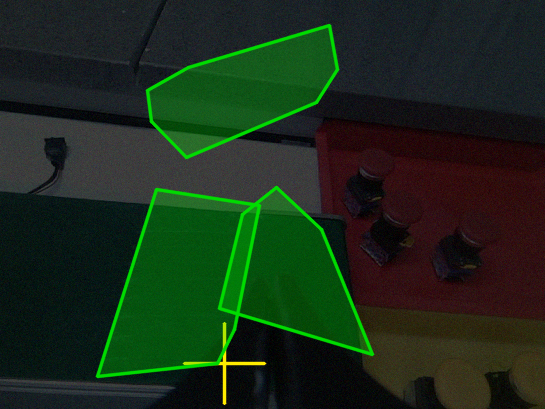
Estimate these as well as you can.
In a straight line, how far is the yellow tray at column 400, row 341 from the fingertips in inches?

12.0 inches.

